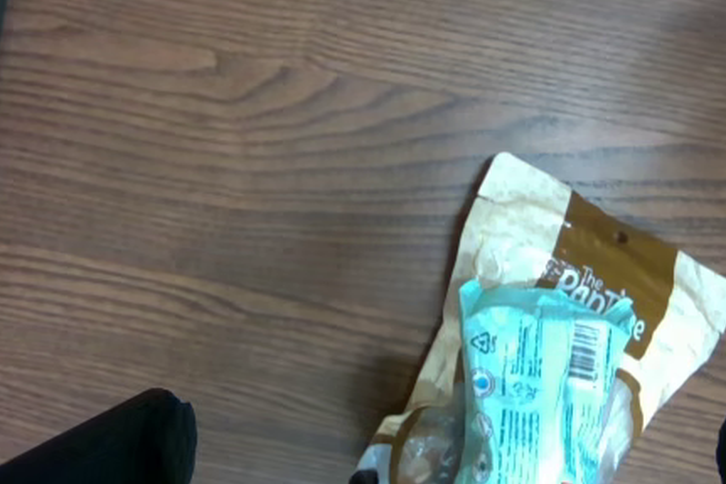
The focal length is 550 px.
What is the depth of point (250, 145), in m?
0.30
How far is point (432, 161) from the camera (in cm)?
29.7
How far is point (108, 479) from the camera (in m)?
0.08
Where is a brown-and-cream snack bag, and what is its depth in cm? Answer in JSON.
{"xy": [539, 242], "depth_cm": 26.2}
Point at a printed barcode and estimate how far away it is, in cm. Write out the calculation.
Pixel: (588, 336)
Opposite edges: (582, 379), (587, 325)
Apparent size = √((587 − 582)² + (379 − 325)²) = 54 px
Real size ≈ 2.4 cm
Distance from the camera = focal length × real size ÷ apparent size = 550 × 2.4 ÷ 54 = 24.4 cm
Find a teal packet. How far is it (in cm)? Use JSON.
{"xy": [543, 346], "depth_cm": 24.3}
